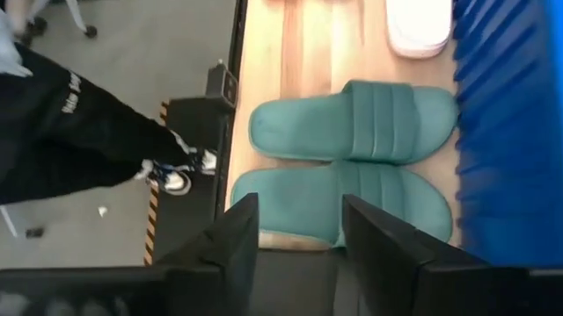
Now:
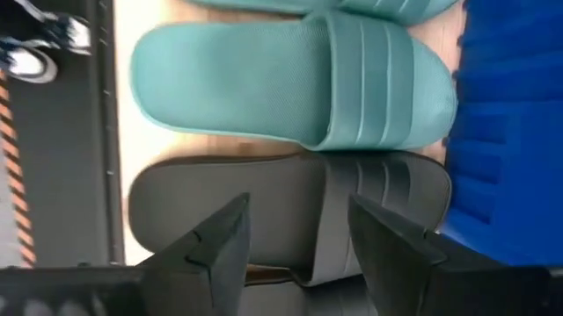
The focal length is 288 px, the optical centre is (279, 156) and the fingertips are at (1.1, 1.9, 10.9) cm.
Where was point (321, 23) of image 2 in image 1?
[338, 167]
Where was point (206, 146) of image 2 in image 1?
[271, 240]
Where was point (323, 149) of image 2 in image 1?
[339, 246]
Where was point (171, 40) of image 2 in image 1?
[256, 178]
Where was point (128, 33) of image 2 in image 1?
[234, 174]
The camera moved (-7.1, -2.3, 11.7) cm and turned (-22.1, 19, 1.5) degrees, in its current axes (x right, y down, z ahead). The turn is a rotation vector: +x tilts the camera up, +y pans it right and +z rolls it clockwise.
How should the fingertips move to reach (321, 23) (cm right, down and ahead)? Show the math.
Match in image 1: (338, 167)
Lens distortion: small
With the camera's turn undone = (338, 167) rotated by (22.1, -19, -1.5) degrees = (240, 51)
Disparity in x = 240 - 321 = -81 px
Pixels from centre = 240 - 279 = -39 px
Depth = (focal length · move right - pixels from centre · move ahead) / disparity = (288 · (-7.1) - (-39) · 11.7) / (-81) = (-2044.8 - (-456.3)) / (-81) = -1588.5 / (-81) = 19.6 cm
Right of the camera = (x - centre x) · depth / focal length = (321 - 279) · 19.6 / 288 = 2.9 cm
Down from the camera = (y - centre y) · depth / focal length = (23 - 156) · 19.6 / 288 = -9.1 cm
From the fingertips = (right, down, depth) - fingertips = (2.9, -9.1, 19.6) - (1.1, 1.9, 10.9) = (1.8, -11.0, 8.7) cm
Between the fingers? no
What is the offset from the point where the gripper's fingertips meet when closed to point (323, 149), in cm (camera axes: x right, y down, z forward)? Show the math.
Match in image 1: (339, 246)
Lens distortion: small
With the camera's turn undone = (339, 246) rotated by (22.1, -19, -1.5) degrees = (242, 130)
Disparity in x = 242 - 323 = -81 px
Pixels from centre = 242 - 279 = -37 px
Depth = (focal length · move right - pixels from centre · move ahead) / disparity = (288 · (-7.1) - (-37) · 11.7) / (-81) = (-2044.8 - (-432.9)) / (-81) = -1611.9 / (-81) = 19.9 cm
Right of the camera = (x - centre x) · depth / focal length = (323 - 279) · 19.9 / 288 = 3.0 cm
Down from the camera = (y - centre y) · depth / focal length = (149 - 156) · 19.9 / 288 = -0.5 cm
From the fingertips = (right, down, depth) - fingertips = (3.0, -0.5, 19.9) - (1.1, 1.9, 10.9) = (1.9, -2.4, 9.0) cm
Between the fingers? no
